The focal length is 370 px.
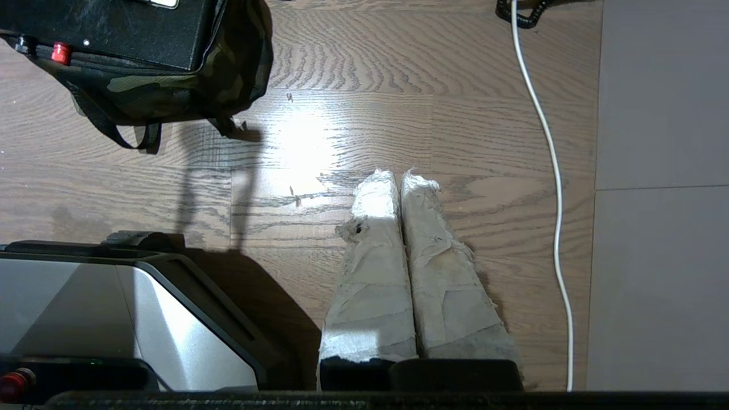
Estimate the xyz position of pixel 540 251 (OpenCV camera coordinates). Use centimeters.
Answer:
(28.3, 7.1, 60.2)

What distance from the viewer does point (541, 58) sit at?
1.954 feet

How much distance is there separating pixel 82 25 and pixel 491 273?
0.66 metres

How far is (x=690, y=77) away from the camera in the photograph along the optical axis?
1.407ft

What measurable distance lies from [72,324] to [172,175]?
255 millimetres

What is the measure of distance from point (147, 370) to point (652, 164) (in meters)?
0.69

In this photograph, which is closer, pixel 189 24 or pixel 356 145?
pixel 189 24

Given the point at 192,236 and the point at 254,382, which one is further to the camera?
the point at 192,236

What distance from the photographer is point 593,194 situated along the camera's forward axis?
0.60m

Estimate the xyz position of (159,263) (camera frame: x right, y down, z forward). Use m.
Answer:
(-0.251, 0.066, 0.443)

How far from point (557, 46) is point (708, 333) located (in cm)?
45.0

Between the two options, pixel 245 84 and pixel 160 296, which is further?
pixel 245 84

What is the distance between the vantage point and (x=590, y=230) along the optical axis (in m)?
0.60

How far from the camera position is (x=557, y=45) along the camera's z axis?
1.953 ft

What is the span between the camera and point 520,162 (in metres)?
0.60

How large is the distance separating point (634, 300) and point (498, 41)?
438mm

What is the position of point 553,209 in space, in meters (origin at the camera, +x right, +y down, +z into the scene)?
(0.304, 0.002, 0.600)

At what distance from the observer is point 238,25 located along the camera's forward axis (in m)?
0.51

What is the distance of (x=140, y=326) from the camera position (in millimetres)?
432

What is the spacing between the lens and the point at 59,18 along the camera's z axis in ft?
1.46

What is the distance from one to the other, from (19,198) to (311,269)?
0.50m
